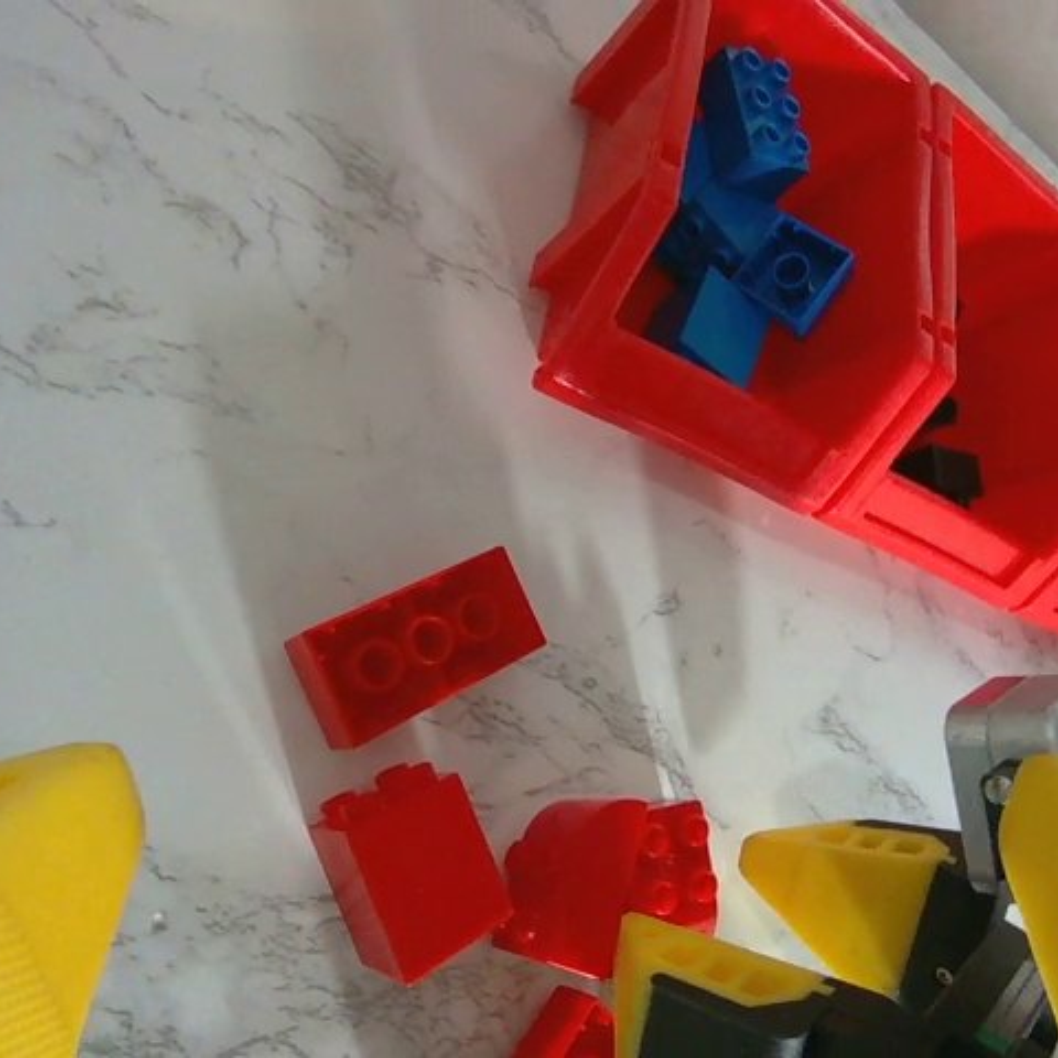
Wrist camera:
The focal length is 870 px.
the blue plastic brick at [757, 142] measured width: 34 mm
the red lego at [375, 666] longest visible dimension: 65 mm
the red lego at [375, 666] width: 31 mm
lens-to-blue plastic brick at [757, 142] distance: 309 mm
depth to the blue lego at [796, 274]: 319 mm
